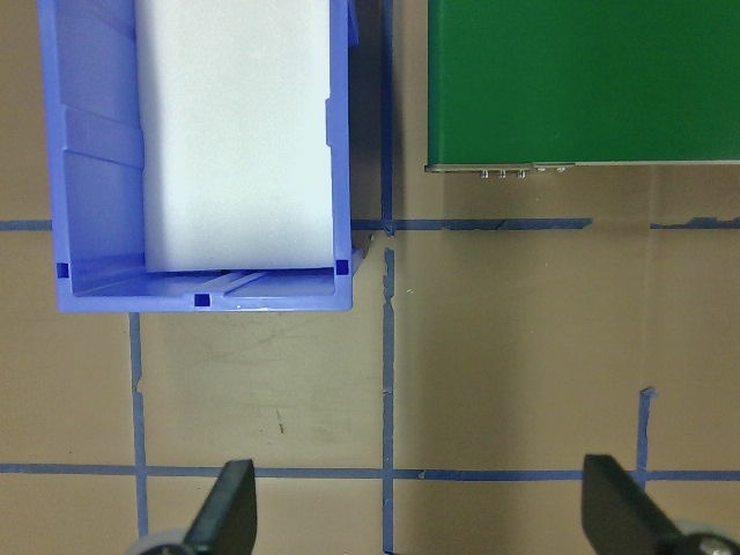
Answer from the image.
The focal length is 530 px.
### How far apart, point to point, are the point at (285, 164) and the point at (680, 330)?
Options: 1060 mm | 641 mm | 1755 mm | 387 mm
387 mm

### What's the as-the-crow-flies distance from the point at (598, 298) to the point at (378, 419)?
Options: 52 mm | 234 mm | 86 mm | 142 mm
234 mm

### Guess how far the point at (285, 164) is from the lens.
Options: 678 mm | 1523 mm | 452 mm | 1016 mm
452 mm

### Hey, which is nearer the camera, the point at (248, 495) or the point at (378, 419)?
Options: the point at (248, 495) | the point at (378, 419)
the point at (248, 495)

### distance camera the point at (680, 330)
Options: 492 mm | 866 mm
492 mm

